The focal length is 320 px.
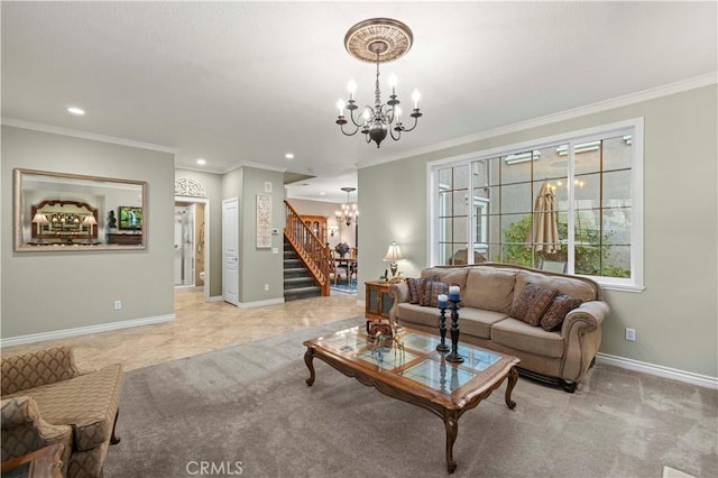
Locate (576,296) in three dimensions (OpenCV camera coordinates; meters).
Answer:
(2.22, 0.59, 3.31)

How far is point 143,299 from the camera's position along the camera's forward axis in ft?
16.3

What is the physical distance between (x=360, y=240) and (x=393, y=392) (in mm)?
4206

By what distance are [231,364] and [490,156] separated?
4168 millimetres

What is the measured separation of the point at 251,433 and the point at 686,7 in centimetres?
395

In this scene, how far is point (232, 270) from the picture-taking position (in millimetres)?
6602

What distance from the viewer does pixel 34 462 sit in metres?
1.04

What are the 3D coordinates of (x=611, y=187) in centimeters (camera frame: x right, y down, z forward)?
(282, -57, 362)

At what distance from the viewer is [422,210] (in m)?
5.21

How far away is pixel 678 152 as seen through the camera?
309 cm

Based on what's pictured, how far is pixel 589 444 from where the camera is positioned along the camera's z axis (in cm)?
209

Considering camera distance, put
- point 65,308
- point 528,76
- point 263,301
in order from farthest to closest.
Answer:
1. point 263,301
2. point 65,308
3. point 528,76

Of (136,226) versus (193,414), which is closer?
(193,414)

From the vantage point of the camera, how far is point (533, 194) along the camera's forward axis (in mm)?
4188

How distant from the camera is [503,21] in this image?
218 cm

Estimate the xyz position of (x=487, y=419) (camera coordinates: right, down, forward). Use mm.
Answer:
(942, 1321, 2381)

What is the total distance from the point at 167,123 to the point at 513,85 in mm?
4022

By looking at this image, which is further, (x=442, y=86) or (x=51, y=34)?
(x=442, y=86)

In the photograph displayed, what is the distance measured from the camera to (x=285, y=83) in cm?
304

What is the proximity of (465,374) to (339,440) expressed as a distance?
0.95 metres

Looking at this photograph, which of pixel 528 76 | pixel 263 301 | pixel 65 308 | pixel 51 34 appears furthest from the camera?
pixel 263 301

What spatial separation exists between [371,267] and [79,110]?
459 cm

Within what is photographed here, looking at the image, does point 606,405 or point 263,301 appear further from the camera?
point 263,301
